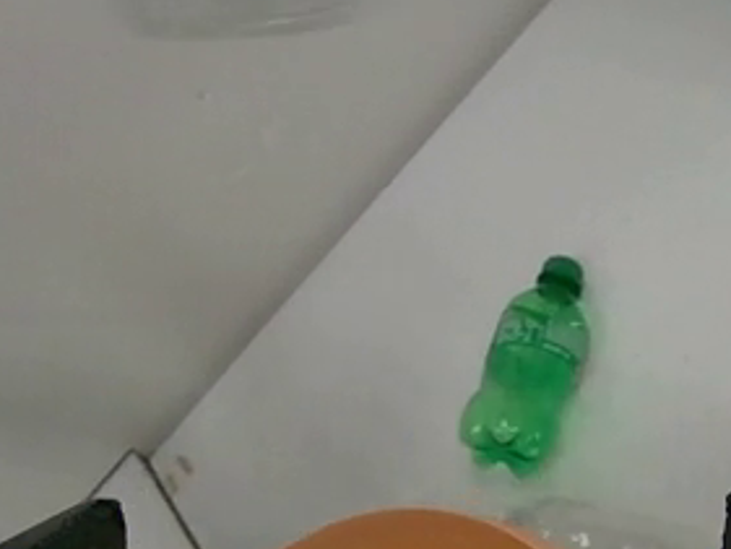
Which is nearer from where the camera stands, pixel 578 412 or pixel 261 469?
pixel 578 412

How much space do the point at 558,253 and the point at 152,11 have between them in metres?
0.352

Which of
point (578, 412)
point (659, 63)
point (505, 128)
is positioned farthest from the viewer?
point (505, 128)

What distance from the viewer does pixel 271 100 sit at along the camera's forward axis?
867mm

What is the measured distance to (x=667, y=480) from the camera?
1.915 feet

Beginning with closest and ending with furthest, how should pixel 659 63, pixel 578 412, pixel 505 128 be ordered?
1. pixel 578 412
2. pixel 659 63
3. pixel 505 128

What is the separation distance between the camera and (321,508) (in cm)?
74.8

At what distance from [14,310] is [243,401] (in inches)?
7.62

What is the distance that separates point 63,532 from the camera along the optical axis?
128mm

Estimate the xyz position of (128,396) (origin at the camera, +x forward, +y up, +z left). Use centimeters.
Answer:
(90.6, -10.7, 20.3)

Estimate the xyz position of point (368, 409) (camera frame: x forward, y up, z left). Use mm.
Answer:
(775, -103, -3)

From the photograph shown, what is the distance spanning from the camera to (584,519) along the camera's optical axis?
1.978ft

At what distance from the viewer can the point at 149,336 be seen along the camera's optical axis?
0.895 m

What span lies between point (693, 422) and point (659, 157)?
0.726ft

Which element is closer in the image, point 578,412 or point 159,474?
point 578,412

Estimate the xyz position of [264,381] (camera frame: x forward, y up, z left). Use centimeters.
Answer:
(87.3, -9.1, 8.4)

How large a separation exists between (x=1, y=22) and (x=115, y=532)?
691mm

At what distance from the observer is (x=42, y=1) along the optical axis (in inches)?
30.36

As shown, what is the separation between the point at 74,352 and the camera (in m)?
0.871

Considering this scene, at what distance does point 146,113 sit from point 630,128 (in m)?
0.370

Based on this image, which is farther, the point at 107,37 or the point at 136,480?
the point at 136,480

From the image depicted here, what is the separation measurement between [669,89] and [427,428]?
0.309m

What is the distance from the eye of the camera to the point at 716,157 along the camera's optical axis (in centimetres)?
70.0
